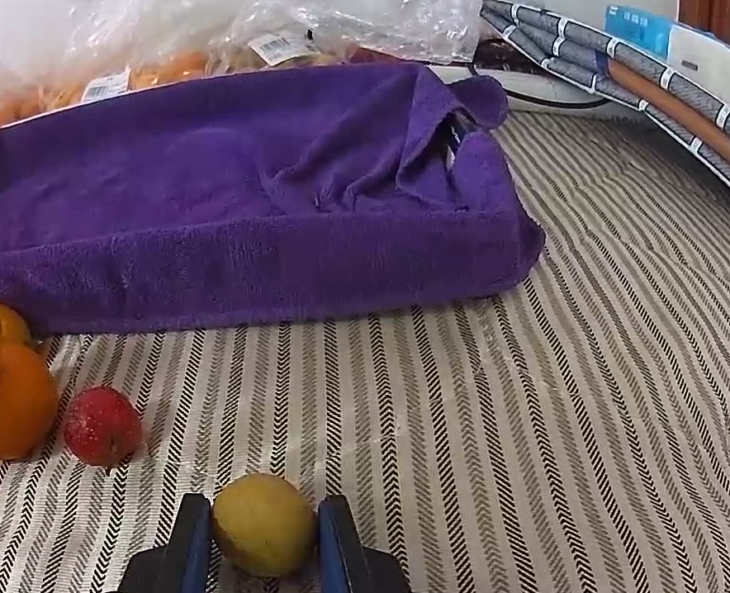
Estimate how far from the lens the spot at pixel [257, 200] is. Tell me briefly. The range from the camera to the spot at pixel [257, 200] is 239 millimetres.
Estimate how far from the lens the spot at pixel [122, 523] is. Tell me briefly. The range from the camera to the spot at pixel [122, 523] is 121 millimetres.
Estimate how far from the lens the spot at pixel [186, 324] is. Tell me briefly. The range from the camera to the spot at pixel [186, 324] is 177 millimetres.
